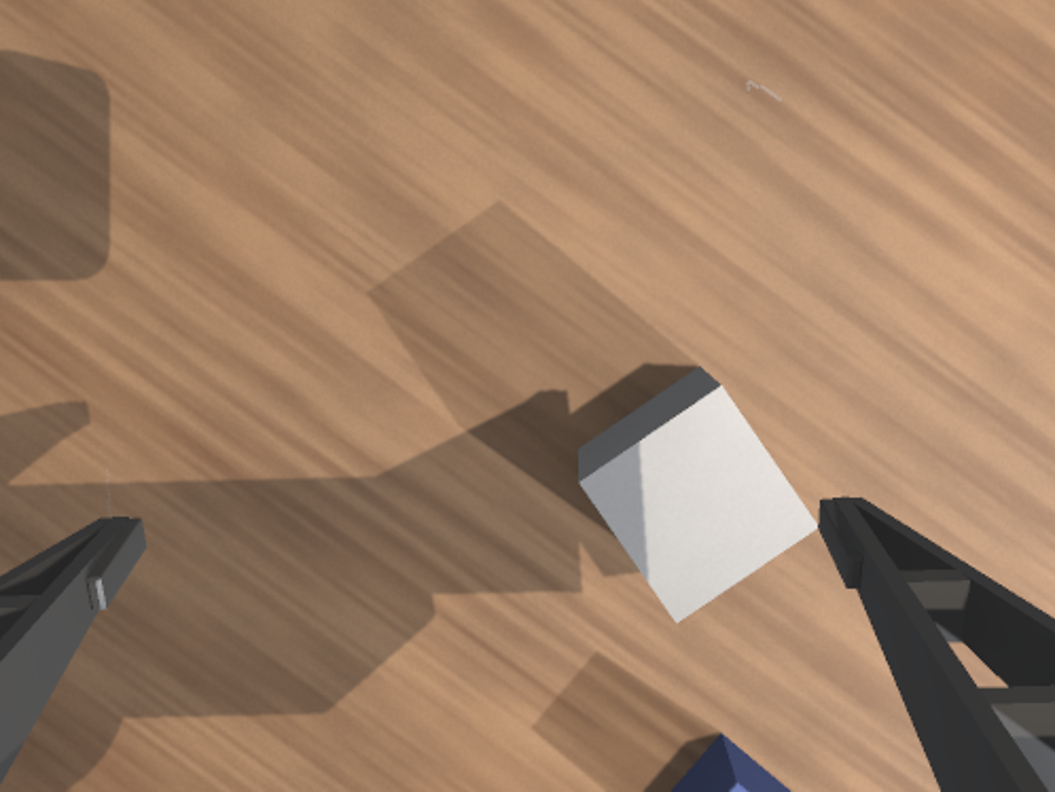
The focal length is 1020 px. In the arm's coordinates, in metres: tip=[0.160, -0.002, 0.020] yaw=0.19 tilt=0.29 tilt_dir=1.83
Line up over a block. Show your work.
Block: at (691, 494)
Spot straight below the gripper: (519, 408)
Gap right in the picture ≈ 0.035 m
Gap up in the picture ≈ -0.013 m
Picture right, in the arm's axes = (cos(yaw), sin(yaw)) = (cos(0.19), sin(0.19)) = (0.982, 0.189)
Picture up, in the arm's axes = (-sin(yaw), cos(yaw)) = (-0.189, 0.982)
Move = gap right × picture right + gap up × picture up = 0.035 × (0.982, 0.189) + (-0.013) × (-0.189, 0.982) = (0.037, -0.006) m
Goal = tip + move = (0.160, -0.002) + (0.037, -0.006) = (0.197, -0.008) m
Length of the move = √(0.037² + (-0.006)²) = 0.037 m
Already lined up (within 0.02 m)? 0.037 ≥ 0.02, so no
